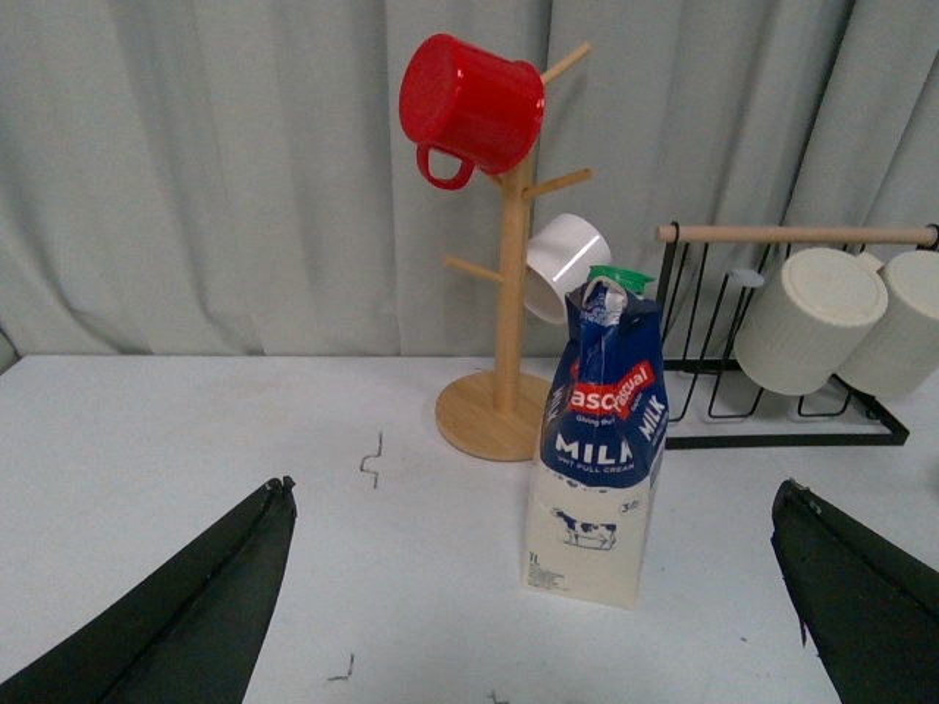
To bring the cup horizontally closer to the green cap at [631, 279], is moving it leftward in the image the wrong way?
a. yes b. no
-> a. yes
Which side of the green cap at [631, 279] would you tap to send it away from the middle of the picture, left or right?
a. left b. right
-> a. left
